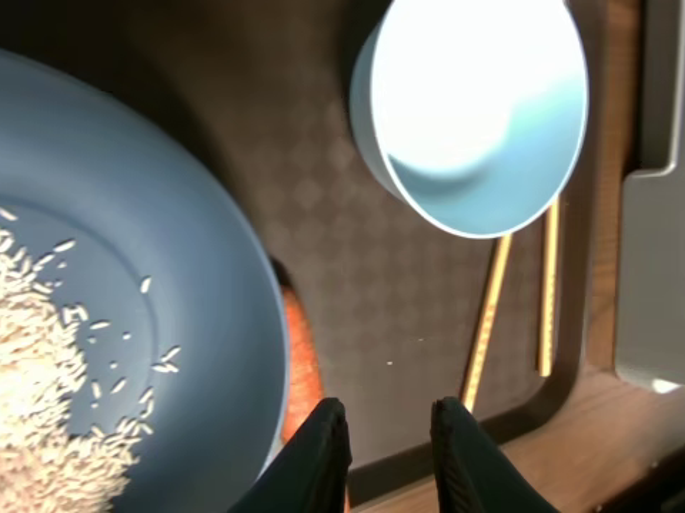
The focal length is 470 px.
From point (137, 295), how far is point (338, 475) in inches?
5.32

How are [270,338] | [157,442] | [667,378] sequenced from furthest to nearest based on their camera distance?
1. [667,378]
2. [157,442]
3. [270,338]

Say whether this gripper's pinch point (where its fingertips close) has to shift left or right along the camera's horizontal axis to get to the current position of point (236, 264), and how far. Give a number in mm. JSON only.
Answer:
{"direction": "left", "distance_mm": 46}

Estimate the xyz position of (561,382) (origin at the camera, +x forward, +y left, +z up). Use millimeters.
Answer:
(303, -150, -87)

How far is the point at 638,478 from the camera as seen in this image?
38.8 cm

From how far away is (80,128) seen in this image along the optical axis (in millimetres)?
149

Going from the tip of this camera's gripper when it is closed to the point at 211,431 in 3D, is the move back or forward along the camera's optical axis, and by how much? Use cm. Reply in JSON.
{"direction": "forward", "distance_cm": 10.1}

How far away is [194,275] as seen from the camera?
188mm

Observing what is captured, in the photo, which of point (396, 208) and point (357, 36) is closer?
point (357, 36)

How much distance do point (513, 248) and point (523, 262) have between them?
0.044 feet

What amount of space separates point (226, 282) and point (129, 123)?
0.210ft

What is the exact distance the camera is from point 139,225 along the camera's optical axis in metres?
0.18

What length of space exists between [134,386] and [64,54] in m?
0.13

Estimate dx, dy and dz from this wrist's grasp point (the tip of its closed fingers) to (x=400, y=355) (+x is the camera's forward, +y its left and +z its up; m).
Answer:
(0.159, -0.023, -0.021)

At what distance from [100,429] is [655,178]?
34.1 cm

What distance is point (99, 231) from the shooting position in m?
0.18

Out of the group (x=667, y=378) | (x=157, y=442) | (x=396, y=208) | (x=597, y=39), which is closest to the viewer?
(x=157, y=442)

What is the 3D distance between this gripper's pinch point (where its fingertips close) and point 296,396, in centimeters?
11.0

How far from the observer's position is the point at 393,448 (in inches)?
10.37

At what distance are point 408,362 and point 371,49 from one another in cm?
16.2

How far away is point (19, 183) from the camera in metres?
0.17

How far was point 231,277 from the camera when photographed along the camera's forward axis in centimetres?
17.4

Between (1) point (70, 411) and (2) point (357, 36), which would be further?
(2) point (357, 36)

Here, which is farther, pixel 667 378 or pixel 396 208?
pixel 667 378

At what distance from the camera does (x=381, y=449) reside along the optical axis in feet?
0.85

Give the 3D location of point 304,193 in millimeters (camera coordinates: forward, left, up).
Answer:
(216, 17, 29)

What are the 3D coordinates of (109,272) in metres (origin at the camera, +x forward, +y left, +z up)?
(0.186, 0.088, -0.006)
